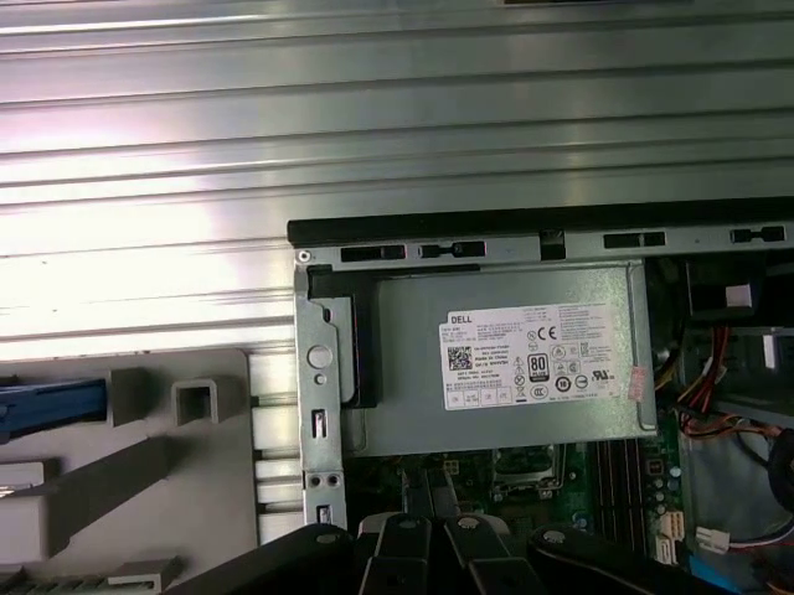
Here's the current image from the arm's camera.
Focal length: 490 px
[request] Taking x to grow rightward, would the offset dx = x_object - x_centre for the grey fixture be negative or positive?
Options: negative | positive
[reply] negative
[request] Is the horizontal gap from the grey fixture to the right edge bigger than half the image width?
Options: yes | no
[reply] yes
